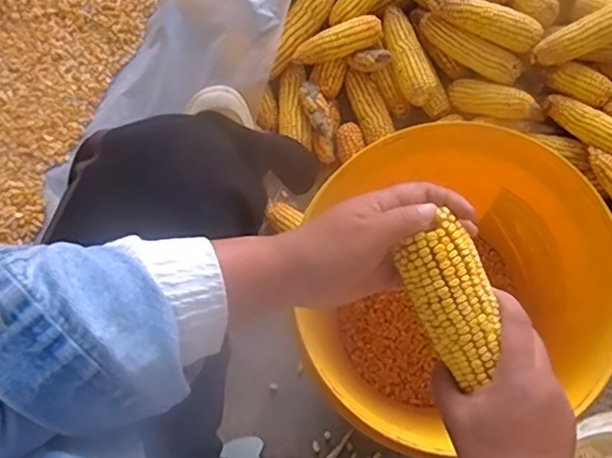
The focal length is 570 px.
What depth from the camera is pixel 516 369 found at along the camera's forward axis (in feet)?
1.17

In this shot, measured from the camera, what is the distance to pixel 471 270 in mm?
373

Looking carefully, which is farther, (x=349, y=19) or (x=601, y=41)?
(x=349, y=19)

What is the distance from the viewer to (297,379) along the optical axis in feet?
2.74

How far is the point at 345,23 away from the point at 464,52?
0.19 metres

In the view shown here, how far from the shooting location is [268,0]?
886 mm

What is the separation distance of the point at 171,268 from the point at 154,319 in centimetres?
3.3

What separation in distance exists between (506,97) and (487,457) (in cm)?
59.2

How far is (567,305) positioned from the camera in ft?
1.98

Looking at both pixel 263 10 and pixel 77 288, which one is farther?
pixel 263 10

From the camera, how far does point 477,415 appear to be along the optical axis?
366 mm

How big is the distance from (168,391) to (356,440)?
512 millimetres

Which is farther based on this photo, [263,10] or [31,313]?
[263,10]

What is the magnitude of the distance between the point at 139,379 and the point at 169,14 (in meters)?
0.76

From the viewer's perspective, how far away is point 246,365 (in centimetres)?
85.2

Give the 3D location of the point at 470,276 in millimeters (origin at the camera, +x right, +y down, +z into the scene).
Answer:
(110, 31, 372)

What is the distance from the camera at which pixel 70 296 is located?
323mm

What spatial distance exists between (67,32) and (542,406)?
95.7 centimetres

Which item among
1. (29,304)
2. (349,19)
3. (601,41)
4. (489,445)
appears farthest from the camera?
(349,19)

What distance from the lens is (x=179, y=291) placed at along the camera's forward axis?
350mm

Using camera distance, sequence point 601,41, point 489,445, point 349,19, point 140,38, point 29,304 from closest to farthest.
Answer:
point 29,304
point 489,445
point 601,41
point 349,19
point 140,38

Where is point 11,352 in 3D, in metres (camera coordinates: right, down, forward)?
(-0.147, 0.062, 0.310)

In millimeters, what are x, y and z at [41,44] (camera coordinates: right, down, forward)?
(-440, -312, 1001)
